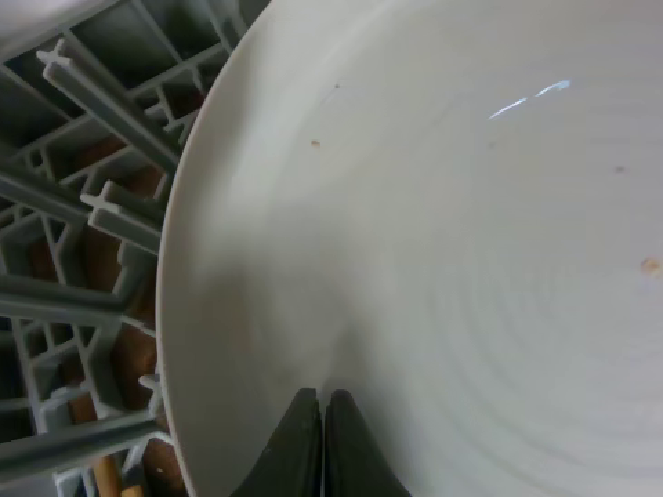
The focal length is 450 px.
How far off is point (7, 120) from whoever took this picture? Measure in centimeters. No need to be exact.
21 centimeters
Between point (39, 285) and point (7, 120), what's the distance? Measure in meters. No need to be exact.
0.10 meters
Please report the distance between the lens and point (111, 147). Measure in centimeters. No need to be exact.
23 centimeters
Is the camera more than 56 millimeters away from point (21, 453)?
Yes
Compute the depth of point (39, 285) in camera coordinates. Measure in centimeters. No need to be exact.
15 centimeters
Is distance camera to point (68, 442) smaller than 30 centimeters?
Yes
